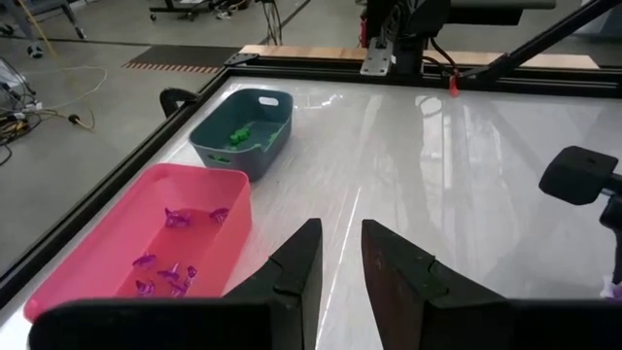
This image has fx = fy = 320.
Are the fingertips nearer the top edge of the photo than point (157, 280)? yes
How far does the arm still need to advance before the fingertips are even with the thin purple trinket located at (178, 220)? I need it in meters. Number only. 0.237
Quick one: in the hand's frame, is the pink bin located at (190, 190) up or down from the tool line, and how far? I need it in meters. down by 0.085
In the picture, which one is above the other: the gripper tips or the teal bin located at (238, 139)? the teal bin located at (238, 139)
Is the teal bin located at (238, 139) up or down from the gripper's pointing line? down
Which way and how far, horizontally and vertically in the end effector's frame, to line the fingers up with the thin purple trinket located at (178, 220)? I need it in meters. left by 0.172; down by 0.119
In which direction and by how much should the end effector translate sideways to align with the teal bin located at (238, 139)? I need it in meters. left by 0.126
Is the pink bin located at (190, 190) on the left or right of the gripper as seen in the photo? left
